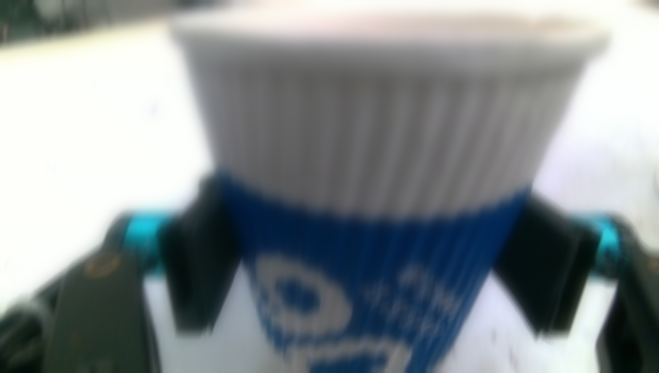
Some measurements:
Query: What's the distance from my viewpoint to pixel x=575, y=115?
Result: Roughly 8.8 inches.
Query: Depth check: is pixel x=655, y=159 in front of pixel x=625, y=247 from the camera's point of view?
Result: No.
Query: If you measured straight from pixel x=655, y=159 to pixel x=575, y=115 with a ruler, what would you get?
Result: approx 1.9 inches
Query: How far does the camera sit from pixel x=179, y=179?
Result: About 6.2 inches from the camera.
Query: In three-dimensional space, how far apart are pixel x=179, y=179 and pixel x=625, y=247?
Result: Roughly 6.3 inches in a straight line.
